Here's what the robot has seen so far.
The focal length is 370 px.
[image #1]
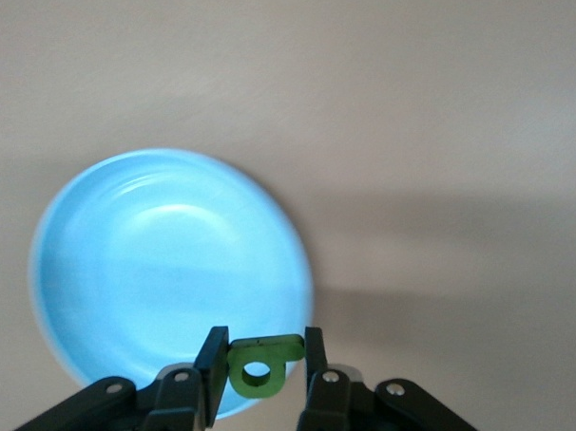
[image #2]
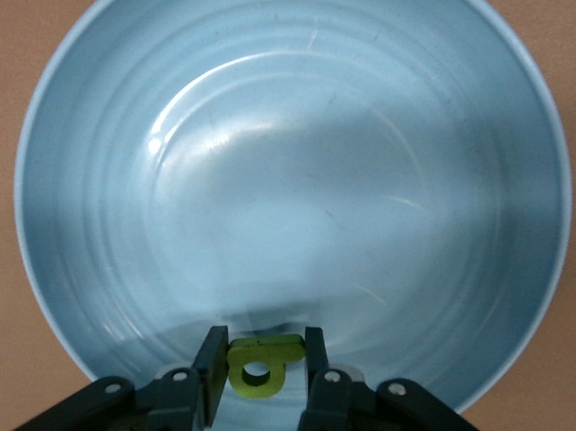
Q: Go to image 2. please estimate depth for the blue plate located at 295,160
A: 14.7 cm
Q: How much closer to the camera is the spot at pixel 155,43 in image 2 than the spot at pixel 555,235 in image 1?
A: 10.8 cm
